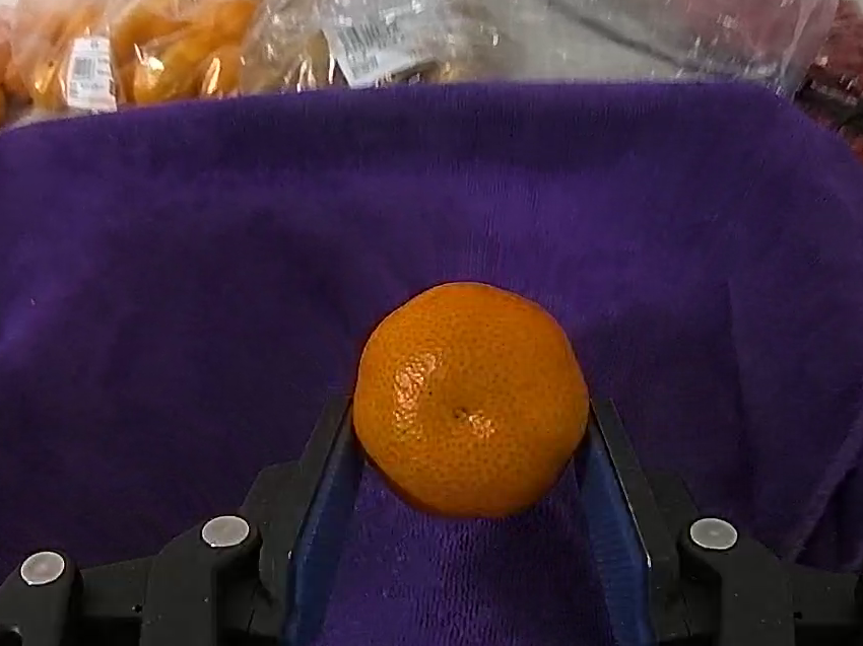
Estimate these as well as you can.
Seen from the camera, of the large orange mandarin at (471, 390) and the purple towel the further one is the purple towel.
